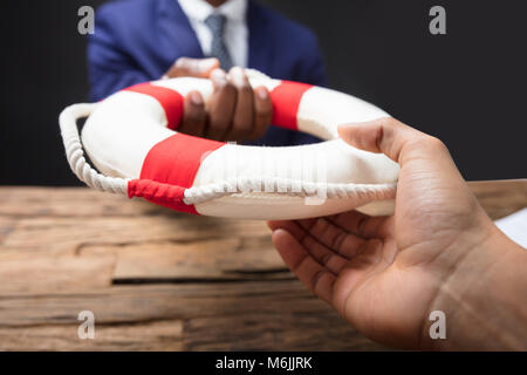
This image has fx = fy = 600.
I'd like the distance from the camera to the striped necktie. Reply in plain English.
Roughly 124.9 cm.
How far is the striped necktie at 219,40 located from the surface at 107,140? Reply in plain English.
Roughly 57.5 cm.
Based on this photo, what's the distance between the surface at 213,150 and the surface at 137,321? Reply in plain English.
It comes to 29.9 cm.
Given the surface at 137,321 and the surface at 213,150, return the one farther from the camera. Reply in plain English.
The surface at 137,321 is deeper.
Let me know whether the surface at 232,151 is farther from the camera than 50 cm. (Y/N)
Y.
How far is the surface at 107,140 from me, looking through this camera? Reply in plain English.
The depth is 73.9 cm.
